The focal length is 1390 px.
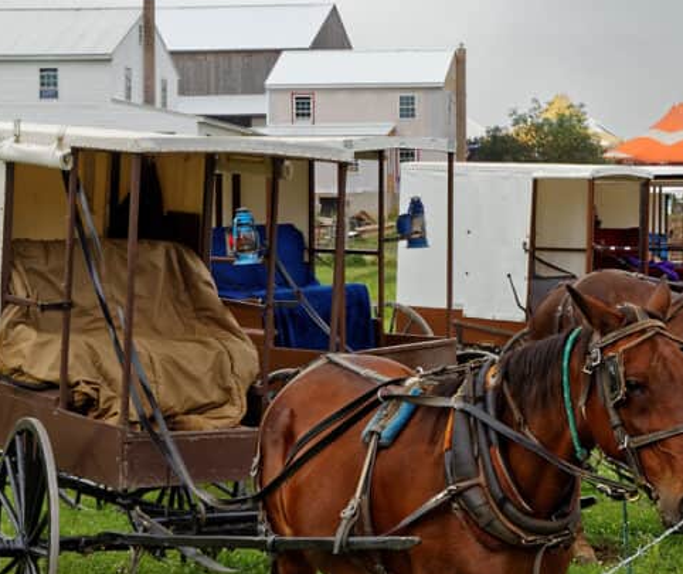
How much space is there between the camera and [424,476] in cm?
520

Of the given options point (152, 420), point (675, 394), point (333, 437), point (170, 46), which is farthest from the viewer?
point (170, 46)

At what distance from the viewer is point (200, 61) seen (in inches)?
2569

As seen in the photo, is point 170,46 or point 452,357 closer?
point 452,357

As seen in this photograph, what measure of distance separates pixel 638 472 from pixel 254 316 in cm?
577

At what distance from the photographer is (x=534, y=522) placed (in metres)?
4.80

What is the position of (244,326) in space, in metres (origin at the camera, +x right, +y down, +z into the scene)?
(-0.71, 0.29, 10.20)

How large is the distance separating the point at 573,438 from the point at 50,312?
14.1 feet

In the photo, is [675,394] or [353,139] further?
[353,139]

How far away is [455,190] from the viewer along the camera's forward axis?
1623 cm

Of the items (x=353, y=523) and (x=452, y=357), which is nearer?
(x=353, y=523)

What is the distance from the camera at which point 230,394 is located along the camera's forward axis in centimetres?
813

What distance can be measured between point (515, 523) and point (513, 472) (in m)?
0.18

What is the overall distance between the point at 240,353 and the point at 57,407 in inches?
48.6

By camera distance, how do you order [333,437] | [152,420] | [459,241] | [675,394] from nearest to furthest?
[675,394] → [333,437] → [152,420] → [459,241]

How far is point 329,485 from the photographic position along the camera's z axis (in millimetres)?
5809

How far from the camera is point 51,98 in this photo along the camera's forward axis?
4721cm

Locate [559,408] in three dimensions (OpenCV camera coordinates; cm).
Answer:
(77, 43, 484)

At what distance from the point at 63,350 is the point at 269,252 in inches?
48.6

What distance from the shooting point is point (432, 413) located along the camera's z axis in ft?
17.6

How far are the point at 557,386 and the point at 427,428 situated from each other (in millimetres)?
665

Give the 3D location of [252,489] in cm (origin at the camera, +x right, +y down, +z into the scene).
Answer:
(-50, 114, 778)

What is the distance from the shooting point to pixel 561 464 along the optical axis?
185 inches
